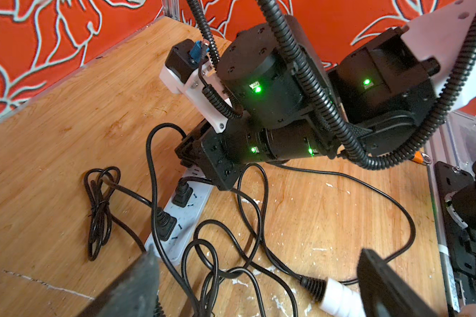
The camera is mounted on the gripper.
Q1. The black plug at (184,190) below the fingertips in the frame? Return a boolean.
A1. false

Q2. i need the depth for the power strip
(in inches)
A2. 12.4 inches

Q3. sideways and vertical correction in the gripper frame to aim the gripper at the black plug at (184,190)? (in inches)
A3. left by 3.6 inches; down by 4.8 inches

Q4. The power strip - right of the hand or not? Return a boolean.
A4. false

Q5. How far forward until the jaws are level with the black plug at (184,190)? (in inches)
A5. 7.1 inches

